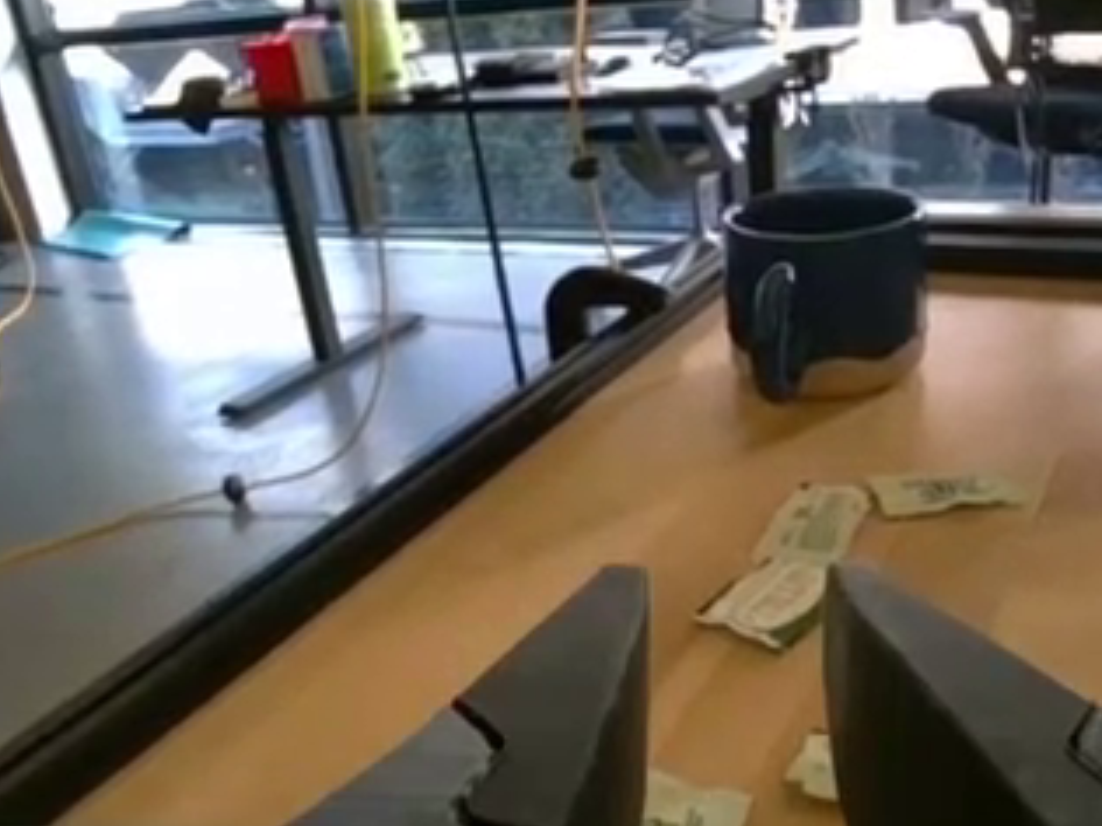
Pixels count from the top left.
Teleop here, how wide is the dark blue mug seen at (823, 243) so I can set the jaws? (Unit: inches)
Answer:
Around 4.0 inches across.
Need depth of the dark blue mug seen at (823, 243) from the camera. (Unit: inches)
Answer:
The depth is 21.7 inches.
